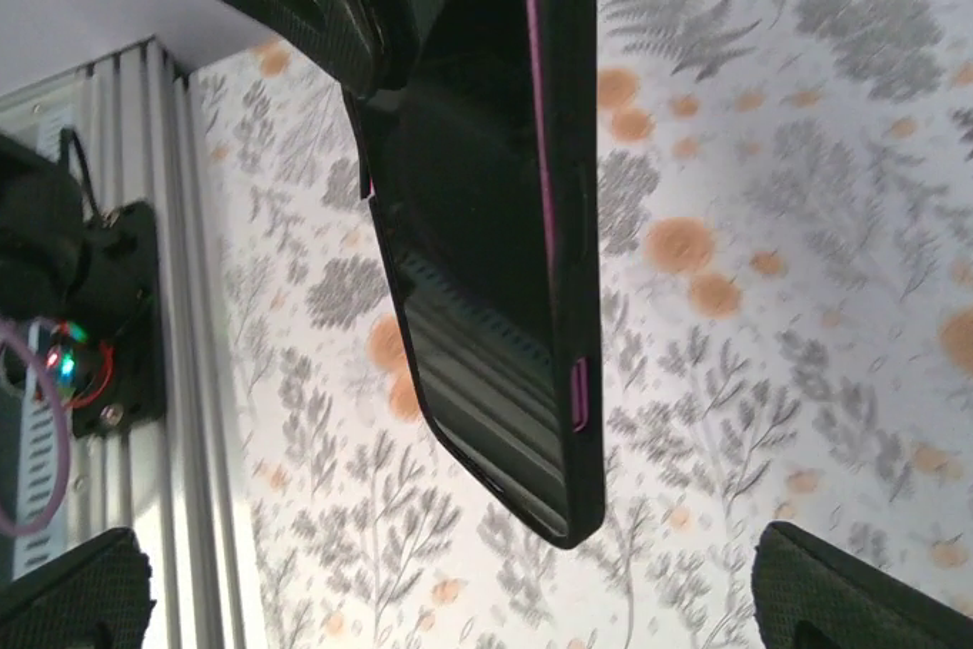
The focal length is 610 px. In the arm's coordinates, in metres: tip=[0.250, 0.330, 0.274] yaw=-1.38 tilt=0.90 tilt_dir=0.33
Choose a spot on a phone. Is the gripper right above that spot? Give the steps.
Phone: pixel (477, 139)
Spot straight below the gripper: (549, 620)
Error right in the image: about 0.007 m (measured parallel to the ground, though from here the point appears left of the landing spot)
Error up in the image: about 0.071 m
Image right, in the arm's axes = (cos(yaw), sin(yaw)) = (cos(-1.38), sin(-1.38)) = (0.190, -0.982)
Image up, in the arm's axes = (-sin(yaw), cos(yaw)) = (0.982, 0.190)
Move = error right * image right + error up * image up = 0.007 * (0.190, -0.982) + 0.071 * (0.982, 0.190) = (0.071, 0.007) m
Target = tip + move = (0.250, 0.330) + (0.071, 0.007) = (0.321, 0.337) m
Distance to move = sqrt(0.071^2 + 0.007^2) = 0.071 m
Lined up (within 0.02 m)? 0.071 >= 0.02, so no
